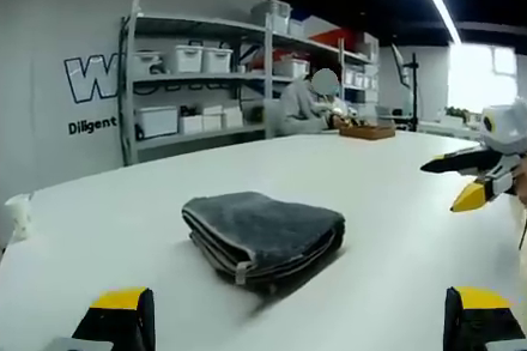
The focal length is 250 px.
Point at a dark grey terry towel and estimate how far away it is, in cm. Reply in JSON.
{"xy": [255, 237], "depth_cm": 28.4}
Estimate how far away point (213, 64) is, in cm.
215.5
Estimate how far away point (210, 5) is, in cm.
253.0
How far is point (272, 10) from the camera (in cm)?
255.5
